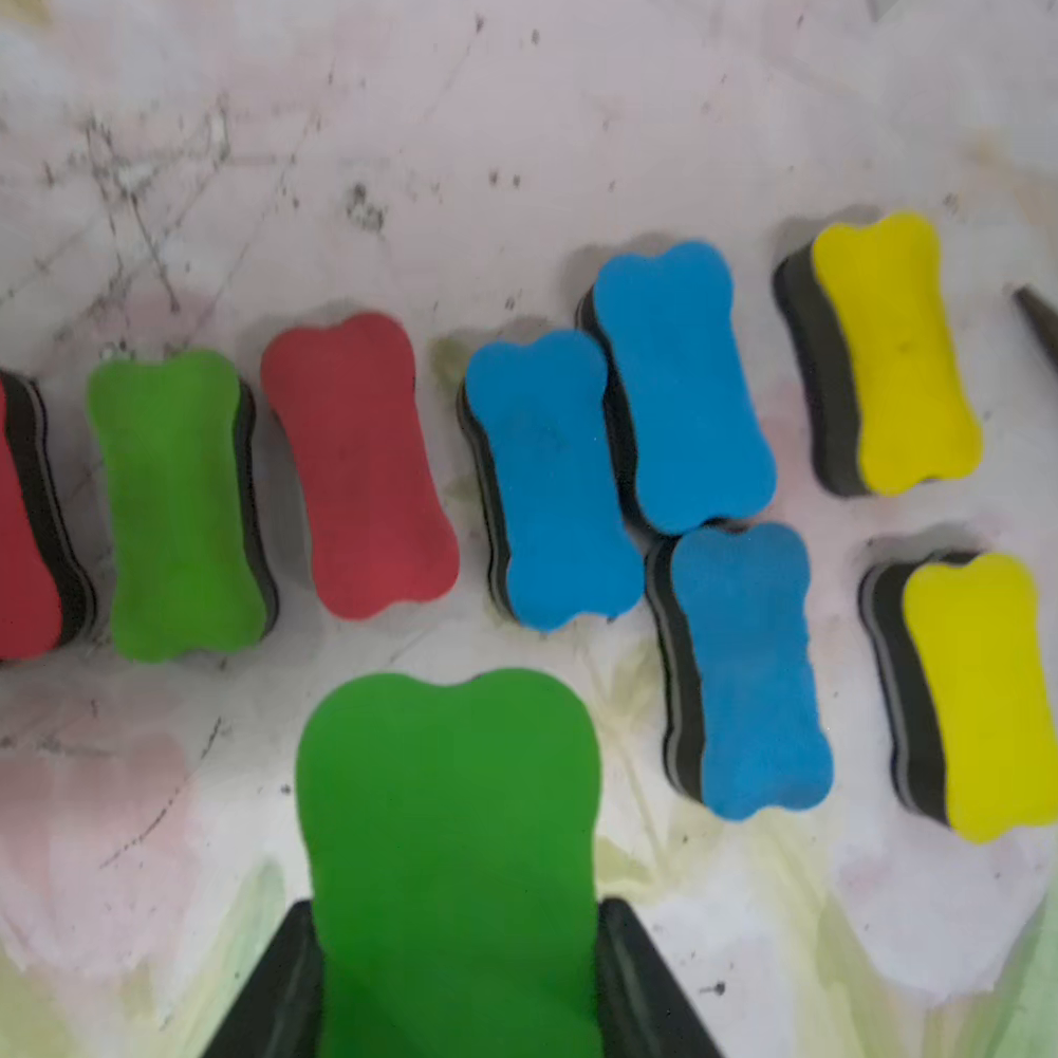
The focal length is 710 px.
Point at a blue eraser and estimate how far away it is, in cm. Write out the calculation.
Position in the image: (657, 305)
Edges: (646, 257), (709, 521)
Size in pixels = sqrt((709 - 646)**2 + (521 - 257)**2) = 271 px
Physical size ~ 6.8 cm
Depth = focal length * physical size / size in pixels = 710 * 6.8 / 271 = 17.8 cm
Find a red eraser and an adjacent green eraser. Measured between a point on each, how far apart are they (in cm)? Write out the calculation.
Red eraser: pixel (334, 376), depth ~ 18.0 cm
Adjacent green eraser: pixel (171, 411), depth ~ 17.4 cm
Gap in the image plane ~ 4.0 cm
Depth gap = 18.0 - 17.4 = 0.6 cm
Straight-line distance = sqrt(gap in the image plane**2 + depth gap**2) = sqrt(4.0**2 + 0.6**2) = 4.0 cm
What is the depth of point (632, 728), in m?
0.202
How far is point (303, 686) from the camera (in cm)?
19.4
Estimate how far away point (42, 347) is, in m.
0.192
